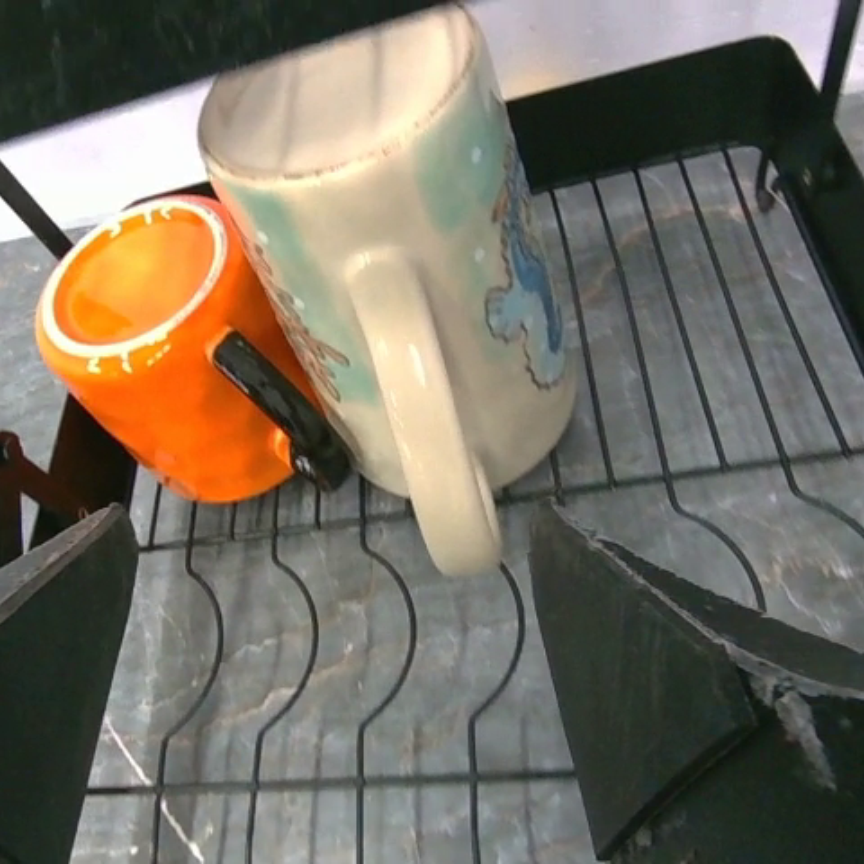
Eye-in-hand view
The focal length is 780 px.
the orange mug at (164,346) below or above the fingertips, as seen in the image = above
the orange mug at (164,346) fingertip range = 11.5cm
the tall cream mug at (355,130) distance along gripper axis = 8.4cm
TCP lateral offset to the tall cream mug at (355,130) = right by 0.5cm
